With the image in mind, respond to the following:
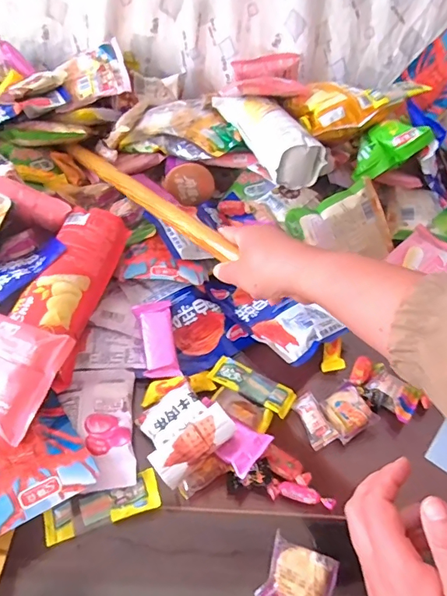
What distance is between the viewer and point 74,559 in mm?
727

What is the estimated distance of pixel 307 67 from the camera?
2.443 ft

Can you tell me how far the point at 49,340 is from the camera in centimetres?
43.3

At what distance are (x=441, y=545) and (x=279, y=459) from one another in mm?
185

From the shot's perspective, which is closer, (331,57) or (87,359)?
(87,359)

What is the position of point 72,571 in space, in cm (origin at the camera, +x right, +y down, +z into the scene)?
(-24.8, 44.9, 72.4)

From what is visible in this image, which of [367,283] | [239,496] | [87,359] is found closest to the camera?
[367,283]

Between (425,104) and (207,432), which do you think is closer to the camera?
(207,432)

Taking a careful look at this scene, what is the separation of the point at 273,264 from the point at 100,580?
658mm

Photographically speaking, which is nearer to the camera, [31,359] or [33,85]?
[31,359]

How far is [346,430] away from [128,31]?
700 millimetres

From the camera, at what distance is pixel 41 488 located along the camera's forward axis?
382 mm

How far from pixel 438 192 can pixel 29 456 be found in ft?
2.101

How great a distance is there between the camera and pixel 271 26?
724 mm

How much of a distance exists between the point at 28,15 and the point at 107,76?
0.627 feet

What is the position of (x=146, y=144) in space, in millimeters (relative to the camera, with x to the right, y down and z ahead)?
(-121, -240, 690)

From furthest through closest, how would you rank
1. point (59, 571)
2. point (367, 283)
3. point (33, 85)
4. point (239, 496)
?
1. point (59, 571)
2. point (33, 85)
3. point (239, 496)
4. point (367, 283)

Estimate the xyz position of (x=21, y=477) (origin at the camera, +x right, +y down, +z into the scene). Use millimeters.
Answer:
(-177, 157, 387)

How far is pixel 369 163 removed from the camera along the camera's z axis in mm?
622

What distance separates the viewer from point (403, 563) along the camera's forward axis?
266mm

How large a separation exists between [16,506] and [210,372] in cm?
23.0

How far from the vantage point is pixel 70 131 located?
642 mm

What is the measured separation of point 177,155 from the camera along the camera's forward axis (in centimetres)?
67.5
